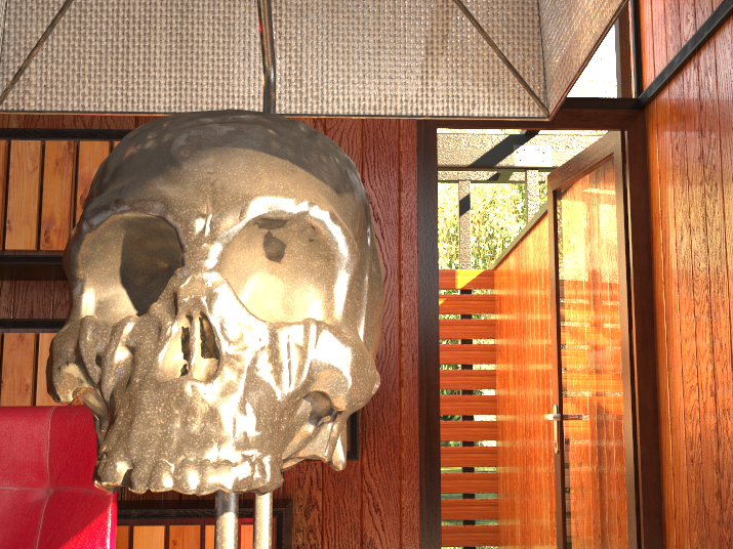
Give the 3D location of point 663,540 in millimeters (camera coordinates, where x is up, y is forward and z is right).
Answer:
(-814, 2732, 909)

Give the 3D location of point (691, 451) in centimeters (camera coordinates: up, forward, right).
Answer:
(-50, 251, 91)

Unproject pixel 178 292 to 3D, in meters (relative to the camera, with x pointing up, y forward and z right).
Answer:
(-0.01, 0.29, -0.06)

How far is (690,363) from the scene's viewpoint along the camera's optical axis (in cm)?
253

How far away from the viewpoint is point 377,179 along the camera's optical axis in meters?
2.91

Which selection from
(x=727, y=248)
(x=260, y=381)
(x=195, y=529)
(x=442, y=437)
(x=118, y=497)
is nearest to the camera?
(x=260, y=381)

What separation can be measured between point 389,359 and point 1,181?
1.23m

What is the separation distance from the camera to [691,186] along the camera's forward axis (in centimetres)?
253

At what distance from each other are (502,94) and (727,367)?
6.46 ft

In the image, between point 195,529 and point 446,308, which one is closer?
point 195,529

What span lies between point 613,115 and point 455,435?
343 cm

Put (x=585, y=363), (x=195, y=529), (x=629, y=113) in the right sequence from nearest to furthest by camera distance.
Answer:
(x=195, y=529), (x=629, y=113), (x=585, y=363)

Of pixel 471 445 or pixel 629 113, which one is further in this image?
pixel 471 445

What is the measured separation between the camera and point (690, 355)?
8.29ft

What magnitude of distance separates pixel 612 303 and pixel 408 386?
2.57ft

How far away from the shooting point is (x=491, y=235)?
37.7 ft

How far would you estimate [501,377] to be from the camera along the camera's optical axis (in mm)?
5827

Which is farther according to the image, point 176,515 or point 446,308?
point 446,308

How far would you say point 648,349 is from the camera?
9.28 ft

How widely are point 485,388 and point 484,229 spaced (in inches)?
205

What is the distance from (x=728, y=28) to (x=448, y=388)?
4008mm

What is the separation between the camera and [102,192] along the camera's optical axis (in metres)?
0.33

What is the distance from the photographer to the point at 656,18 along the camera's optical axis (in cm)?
285
